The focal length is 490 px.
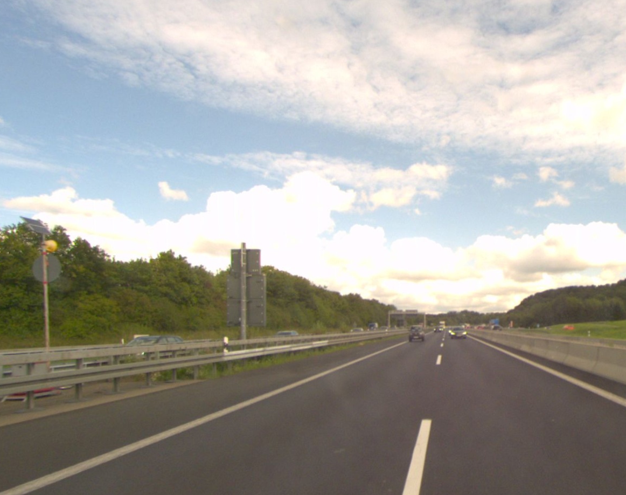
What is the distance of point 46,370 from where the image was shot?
576 inches

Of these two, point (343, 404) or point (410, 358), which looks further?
point (410, 358)

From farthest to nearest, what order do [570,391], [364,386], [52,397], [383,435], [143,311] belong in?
[143,311] → [52,397] → [364,386] → [570,391] → [383,435]

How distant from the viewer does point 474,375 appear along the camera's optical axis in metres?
14.8

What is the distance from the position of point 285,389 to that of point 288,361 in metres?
10.8

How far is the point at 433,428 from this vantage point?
732 centimetres

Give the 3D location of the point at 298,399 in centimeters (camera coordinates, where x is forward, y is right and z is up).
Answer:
(1167, -26, -356)

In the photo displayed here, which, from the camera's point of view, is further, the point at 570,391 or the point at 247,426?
the point at 570,391

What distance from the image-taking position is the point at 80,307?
59.4 m

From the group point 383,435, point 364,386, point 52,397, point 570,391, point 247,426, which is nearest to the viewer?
point 383,435

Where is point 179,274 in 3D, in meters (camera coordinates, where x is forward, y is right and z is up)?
(77.46, -17.17, -4.36)

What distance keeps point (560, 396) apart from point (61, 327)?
5581 centimetres

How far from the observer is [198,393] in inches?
550

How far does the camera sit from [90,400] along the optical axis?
14179 millimetres

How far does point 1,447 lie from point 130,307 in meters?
59.7

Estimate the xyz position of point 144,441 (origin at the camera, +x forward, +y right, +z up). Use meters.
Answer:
(8.36, -2.51, -3.07)

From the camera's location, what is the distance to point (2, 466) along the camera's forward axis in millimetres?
7437

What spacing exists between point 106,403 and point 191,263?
69275mm

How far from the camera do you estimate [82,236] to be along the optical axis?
6176 cm

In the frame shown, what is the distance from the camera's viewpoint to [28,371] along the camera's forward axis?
11907 mm

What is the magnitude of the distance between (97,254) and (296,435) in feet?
199

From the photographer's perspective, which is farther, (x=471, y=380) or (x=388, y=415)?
(x=471, y=380)

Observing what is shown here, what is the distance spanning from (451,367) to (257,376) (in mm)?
7058
